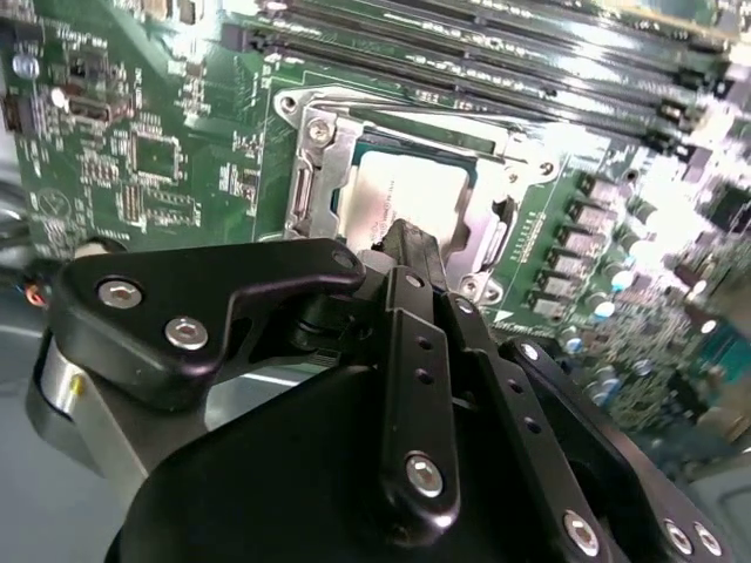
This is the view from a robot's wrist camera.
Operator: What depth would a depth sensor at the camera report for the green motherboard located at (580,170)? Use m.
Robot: 0.169 metres
